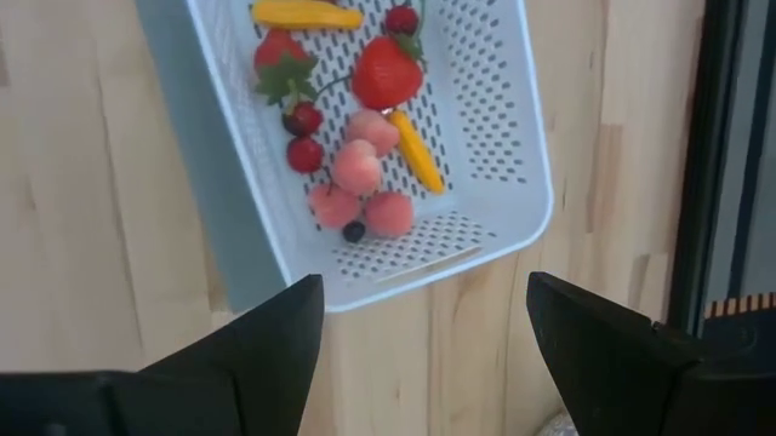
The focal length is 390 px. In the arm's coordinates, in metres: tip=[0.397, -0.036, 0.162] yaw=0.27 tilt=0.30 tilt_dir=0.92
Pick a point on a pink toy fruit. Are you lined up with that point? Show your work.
Pink toy fruit: at (389, 213)
Spot straight below the gripper: (351, 210)
Error right in the image ≈ 0.024 m
Error up in the image ≈ -0.003 m
Image right, in the arm's axes = (cos(yaw), sin(yaw)) = (cos(0.27), sin(0.27)) = (0.964, 0.267)
Image up, in the arm's axes = (-sin(yaw), cos(yaw)) = (-0.267, 0.964)
Move = error right × image right + error up × image up = 0.024 × (0.964, 0.267) + (-0.003) × (-0.267, 0.964) = (0.024, 0.004) m
New position = tip + move = (0.397, -0.036) + (0.024, 0.004) = (0.421, -0.032) m
Distance to move = √(0.024² + 0.004²) = 0.024 m
Lined up (within 0.02 m)? 0.024 ≥ 0.02, so no
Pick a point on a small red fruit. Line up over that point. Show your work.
Small red fruit: at (306, 150)
Spot straight below the gripper: (351, 210)
Error right in the image ≈ -0.026 m
Error up in the image ≈ 0.037 m
Image right, in the arm's axes = (cos(yaw), sin(yaw)) = (cos(0.27), sin(0.27)) = (0.964, 0.267)
Image up, in the arm's axes = (-sin(yaw), cos(yaw)) = (-0.267, 0.964)
Move = error right × image right + error up × image up = -0.026 × (0.964, 0.267) + 0.037 × (-0.267, 0.964) = (-0.035, 0.029) m
New position = tip + move = (0.397, -0.036) + (-0.035, 0.029) = (0.362, -0.007) m
Distance to move = √((-0.035)² + 0.029²) = 0.045 m
Lined up already (within 0.02 m)? 0.045 ≥ 0.02, so no
